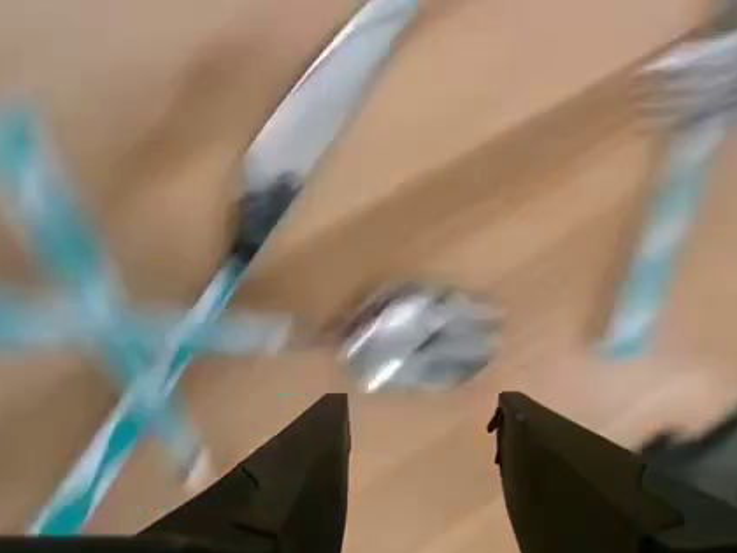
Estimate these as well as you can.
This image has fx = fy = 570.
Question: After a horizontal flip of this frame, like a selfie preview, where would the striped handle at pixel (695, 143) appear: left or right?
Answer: Left.

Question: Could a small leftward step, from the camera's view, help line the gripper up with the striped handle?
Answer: No.

